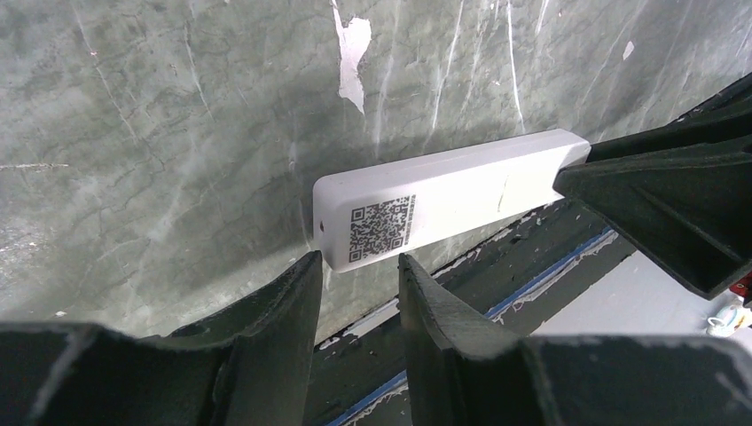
how far forward must the claw go to be level with the black QR code at (379, 221)
(Unit: mm) 10
What is the lateral distance, with direction, from the gripper tips to the black QR code at (379, 221) in mm? Count right as positive. +8
